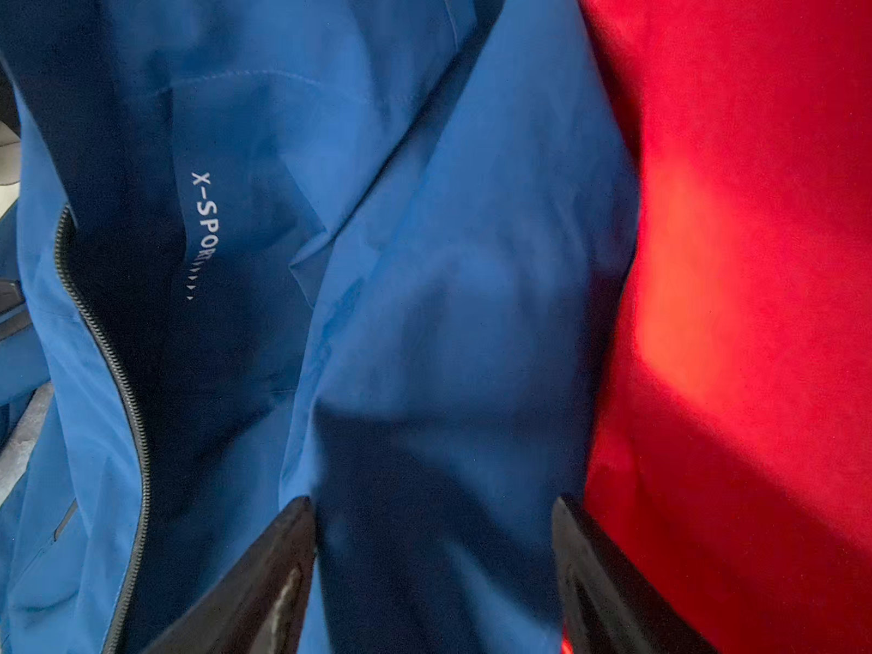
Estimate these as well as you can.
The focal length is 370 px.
> What's the planar correction from the current tool axis to the zipper? Tell me briefly.
Adjust 136 millimeters to the left and 54 millimeters up.
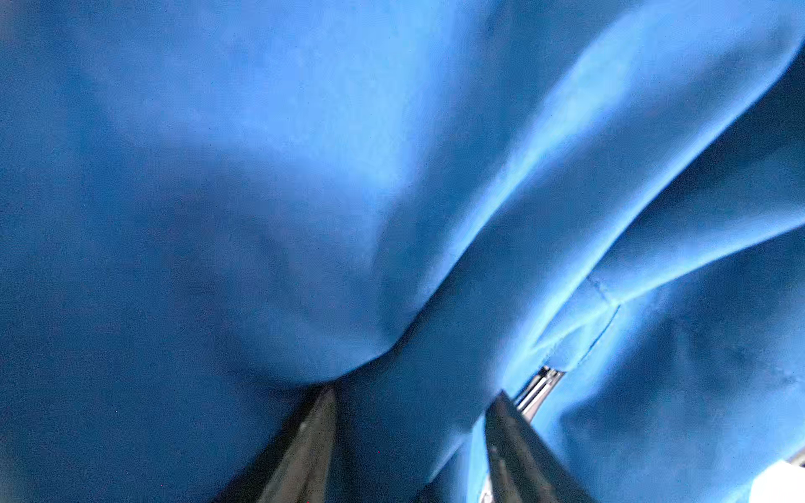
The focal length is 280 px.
> What's the planar correction from the current tool axis to the blue fabric near (294, 189)? Tell me briefly.
Adjust 27 millimeters to the left and 68 millimeters up.
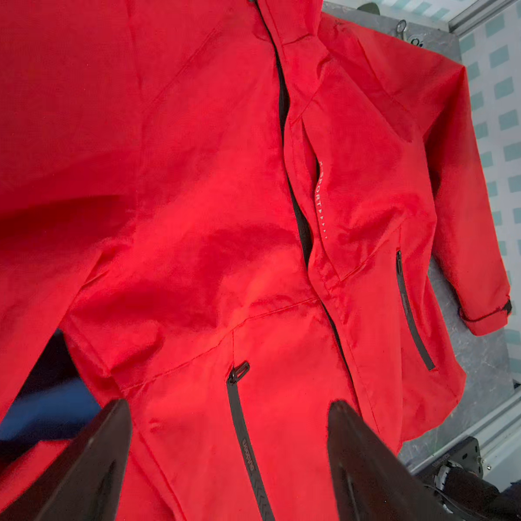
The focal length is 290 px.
> What's the planar correction from the current tool axis to the jacket? Tell me briefly.
Adjust 26 millimeters to the left and 28 millimeters up.
